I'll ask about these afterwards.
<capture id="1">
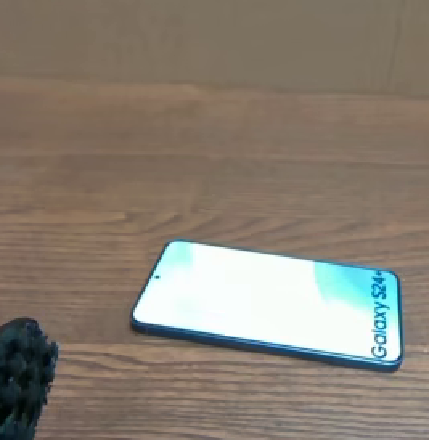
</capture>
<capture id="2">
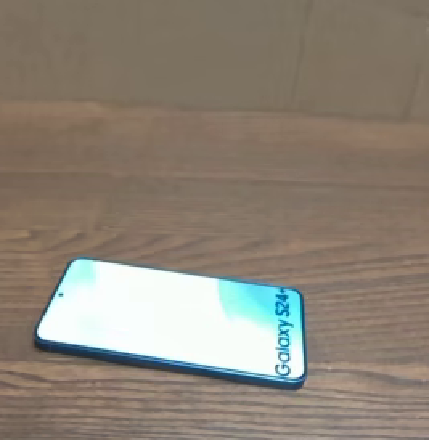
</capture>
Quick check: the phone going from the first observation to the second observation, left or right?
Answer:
Left
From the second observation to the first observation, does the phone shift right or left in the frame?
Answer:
Right
